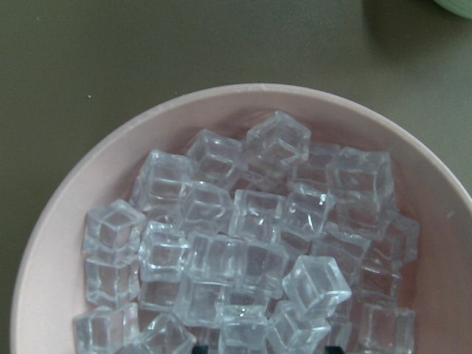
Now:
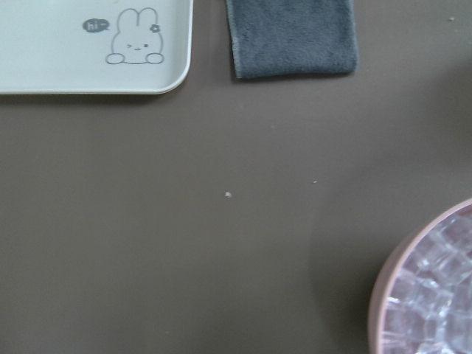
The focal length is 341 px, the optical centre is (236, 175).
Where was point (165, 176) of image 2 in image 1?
out of view
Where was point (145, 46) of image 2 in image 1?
out of view
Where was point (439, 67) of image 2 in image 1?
out of view
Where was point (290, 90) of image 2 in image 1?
out of view
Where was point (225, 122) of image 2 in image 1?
out of view
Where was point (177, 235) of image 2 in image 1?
out of view
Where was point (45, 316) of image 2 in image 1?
out of view
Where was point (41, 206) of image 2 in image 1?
out of view
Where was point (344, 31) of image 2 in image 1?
out of view
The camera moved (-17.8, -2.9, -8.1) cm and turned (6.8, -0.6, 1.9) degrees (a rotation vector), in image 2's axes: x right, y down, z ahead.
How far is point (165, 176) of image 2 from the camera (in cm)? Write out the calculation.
In image 1: out of view, so can't triangulate
Depth ≈ 33.4 cm
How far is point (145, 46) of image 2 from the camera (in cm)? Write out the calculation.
In image 1: out of view, so can't triangulate
Depth ≈ 35.3 cm
